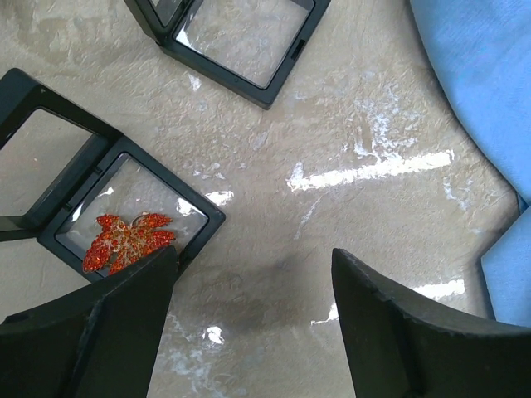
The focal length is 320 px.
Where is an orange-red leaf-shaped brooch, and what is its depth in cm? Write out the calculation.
Pixel: (126, 240)
Edge pixels: (91, 244), (170, 243)
Apparent size = √((170 − 91)² + (244 − 243)²) = 79 px
Real size ≈ 3.7 cm
Depth = focal length × real size / apparent size = 320 × 3.7 / 79 = 15.0 cm
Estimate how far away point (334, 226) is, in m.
0.18
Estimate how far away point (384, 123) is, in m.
0.18
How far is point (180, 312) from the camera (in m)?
0.17
